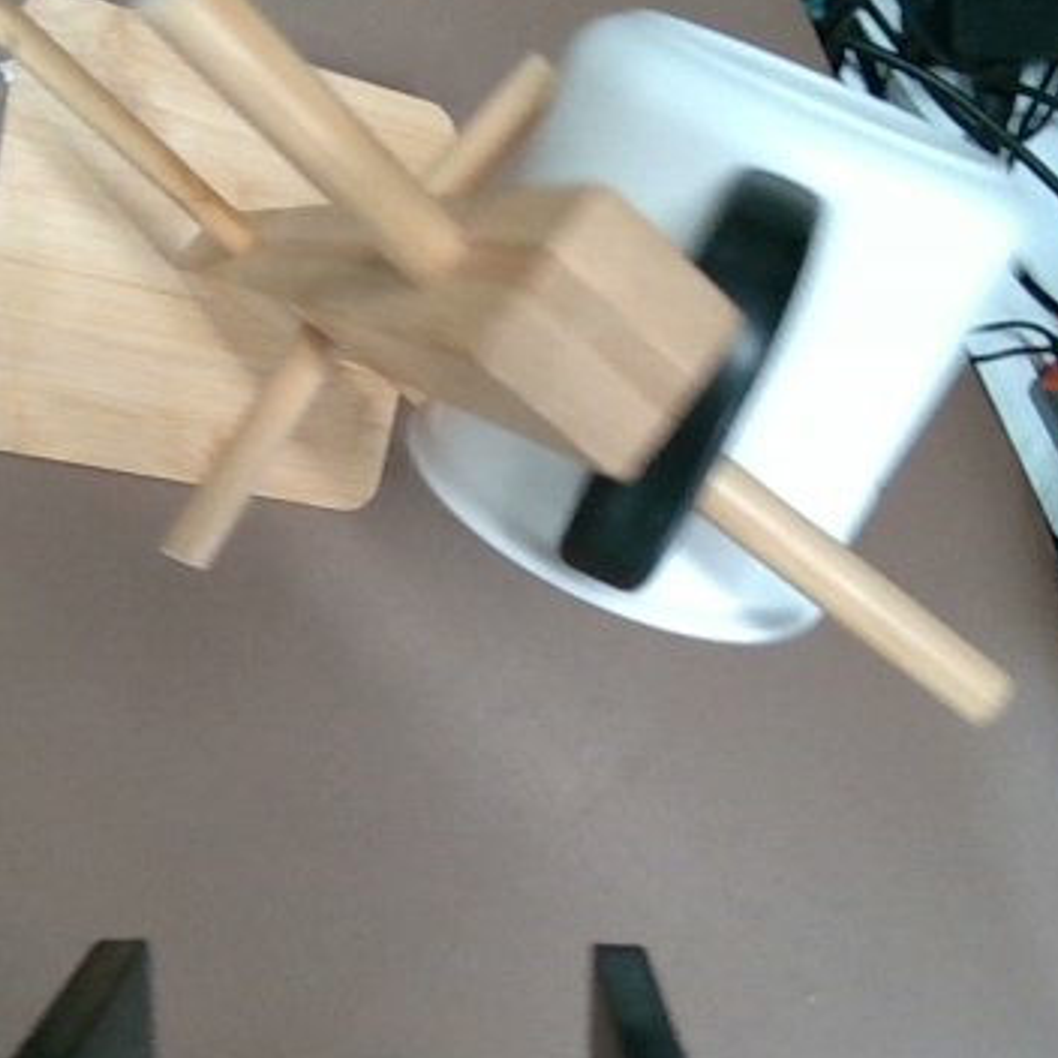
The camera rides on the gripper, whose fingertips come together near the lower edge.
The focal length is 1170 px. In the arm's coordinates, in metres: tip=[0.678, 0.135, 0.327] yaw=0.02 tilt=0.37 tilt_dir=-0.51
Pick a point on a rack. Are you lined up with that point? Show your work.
Rack: at (461, 299)
Spot straight below the gripper: (151, 544)
Gap right in the picture ~ 0.017 m
Gap up in the picture ~ 0.101 m
Picture right, in the arm's axes = (cos(yaw), sin(yaw)) = (cos(0.02), sin(0.02)) = (1.000, 0.020)
Picture up, in the arm's axes = (-sin(yaw), cos(yaw)) = (-0.020, 1.000)
Move = gap right * picture right + gap up * picture up = 0.017 * (1.000, 0.020) + 0.101 * (-0.020, 1.000) = (0.015, 0.101) m
Goal = tip + move = (0.678, 0.135) + (0.015, 0.101) = (0.693, 0.236) m
Length of the move = sqrt(0.015**2 + 0.101**2) = 0.102 m
Lined up (within 0.02 m)? 0.102 >= 0.02, so no
